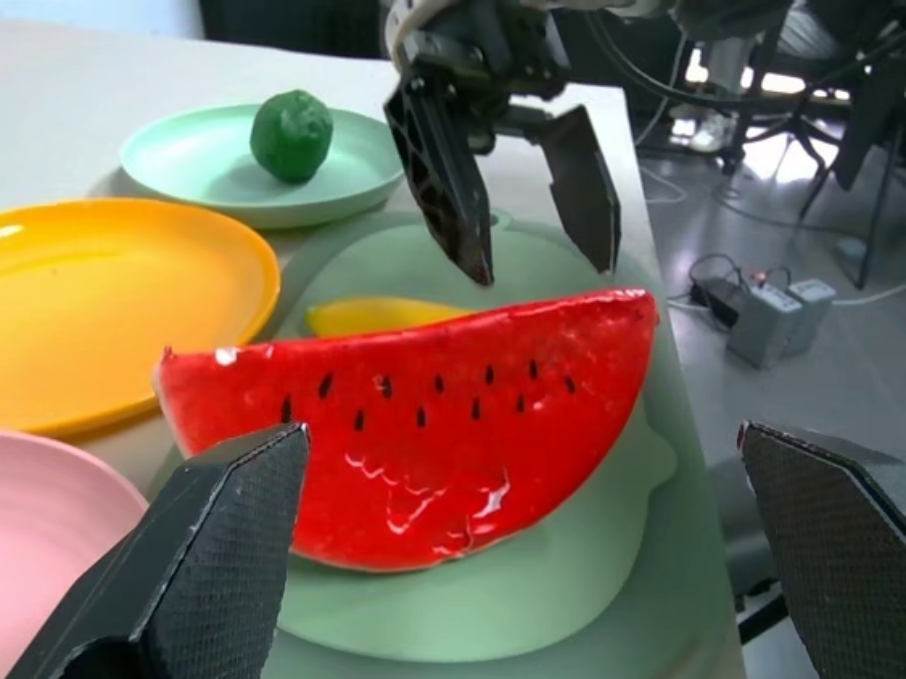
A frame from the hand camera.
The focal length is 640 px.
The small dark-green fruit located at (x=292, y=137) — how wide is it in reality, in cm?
5.3 cm

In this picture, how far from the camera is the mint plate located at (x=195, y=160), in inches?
17.6 in

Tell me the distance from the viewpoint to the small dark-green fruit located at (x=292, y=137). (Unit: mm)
407 mm

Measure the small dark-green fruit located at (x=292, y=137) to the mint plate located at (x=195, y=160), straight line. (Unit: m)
0.090 m

